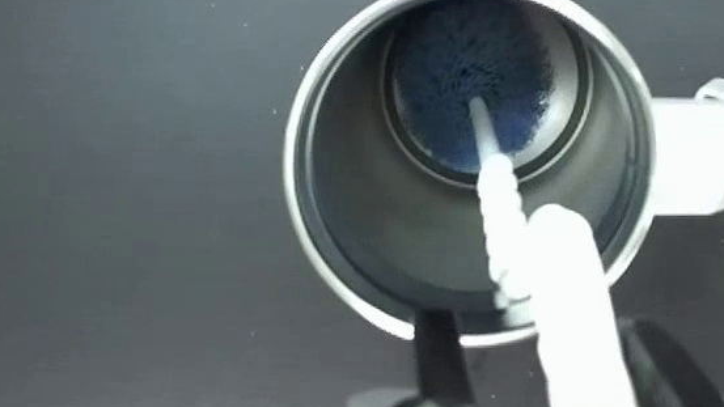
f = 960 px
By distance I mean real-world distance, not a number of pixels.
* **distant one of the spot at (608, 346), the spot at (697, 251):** the spot at (697, 251)
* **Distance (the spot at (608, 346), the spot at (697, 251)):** 30.9 centimeters
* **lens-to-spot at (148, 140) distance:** 47.1 centimeters
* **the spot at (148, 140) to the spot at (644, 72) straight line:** 23.5 centimeters
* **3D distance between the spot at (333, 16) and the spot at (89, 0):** 11.6 centimeters
